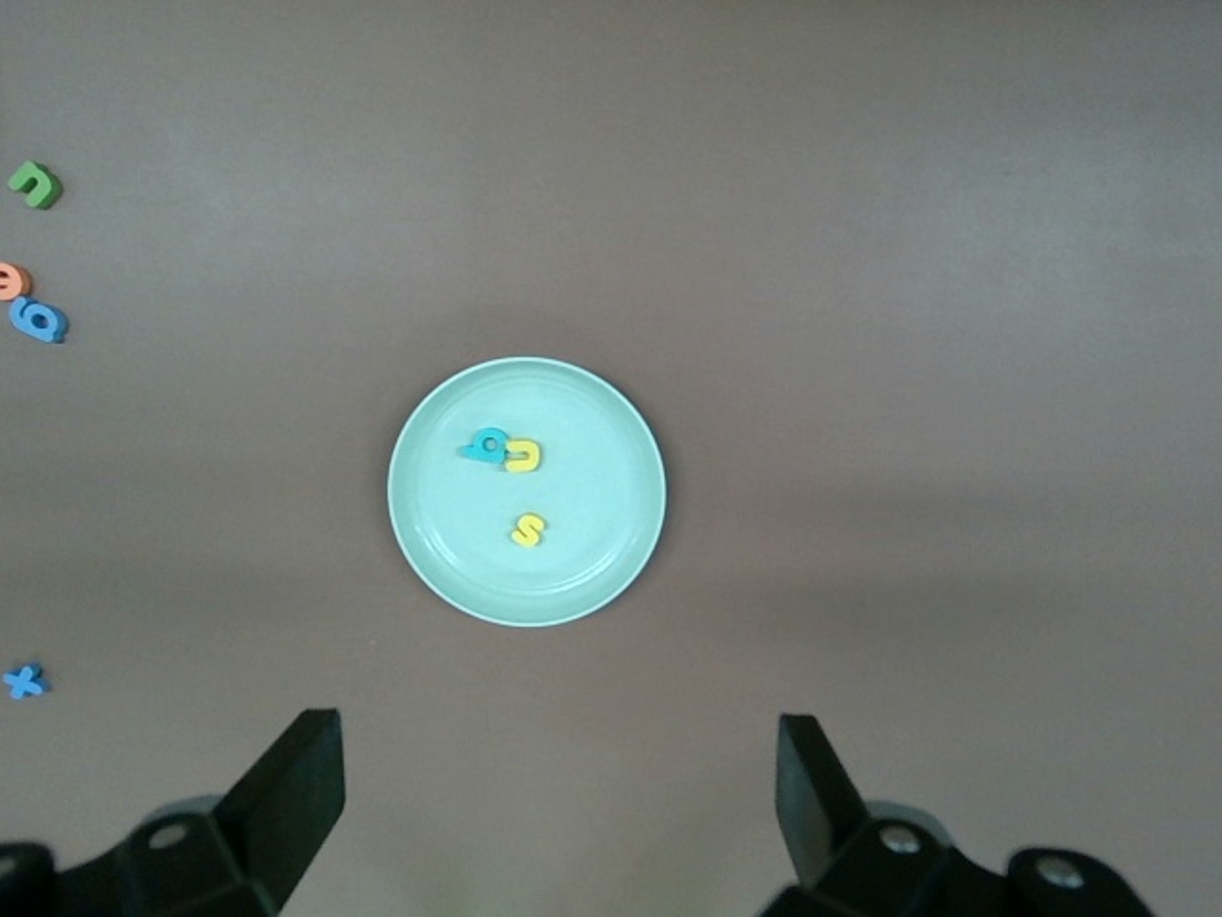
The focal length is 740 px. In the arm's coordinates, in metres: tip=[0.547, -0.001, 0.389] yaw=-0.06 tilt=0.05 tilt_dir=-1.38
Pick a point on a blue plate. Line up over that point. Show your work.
Blue plate: at (596, 488)
Going straight down, the gripper lands at: (589, 457)
Error right in the picture: about 0.005 m
Error up in the picture: about -0.024 m
Picture right, in the arm's axes = (cos(yaw), sin(yaw)) = (cos(-0.06), sin(-0.06)) = (0.998, -0.060)
Picture up, in the arm's axes = (-sin(yaw), cos(yaw)) = (0.060, 0.998)
Move = error right * picture right + error up * picture up = 0.005 * (0.998, -0.060) + (-0.024) * (0.060, 0.998) = (0.004, -0.024) m
Goal = tip + move = (0.547, -0.001) + (0.004, -0.024) = (0.551, -0.025) m
Distance to move = sqrt(0.004^2 + (-0.024)^2) = 0.024 m
Already lined up (within 0.02 m)? 0.024 >= 0.02, so no
